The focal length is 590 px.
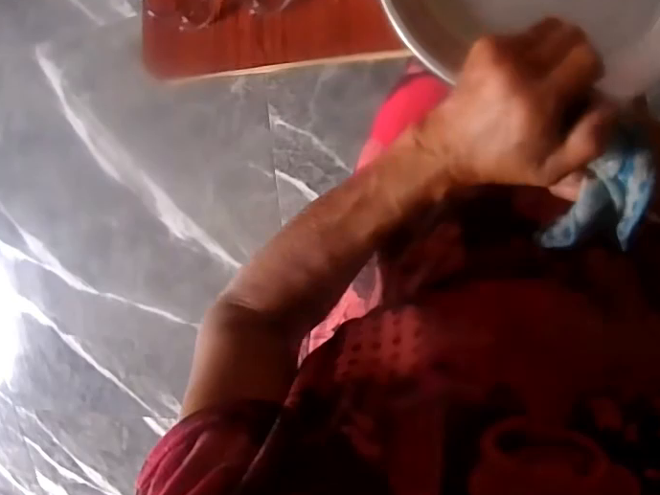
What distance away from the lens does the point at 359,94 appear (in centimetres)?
101.7

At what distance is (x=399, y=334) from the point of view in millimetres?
331

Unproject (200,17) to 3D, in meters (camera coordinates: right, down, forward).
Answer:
(-0.134, -0.220, 0.541)

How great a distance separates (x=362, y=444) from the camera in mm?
261

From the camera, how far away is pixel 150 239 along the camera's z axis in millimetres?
1103

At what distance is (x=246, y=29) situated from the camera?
1.765 feet

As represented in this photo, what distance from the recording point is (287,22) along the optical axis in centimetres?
52.7

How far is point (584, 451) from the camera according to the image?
225 mm

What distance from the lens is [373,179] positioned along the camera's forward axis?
359mm

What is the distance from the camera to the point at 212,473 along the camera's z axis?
263mm

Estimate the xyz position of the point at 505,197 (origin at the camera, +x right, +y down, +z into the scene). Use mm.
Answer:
(136, -38, 444)
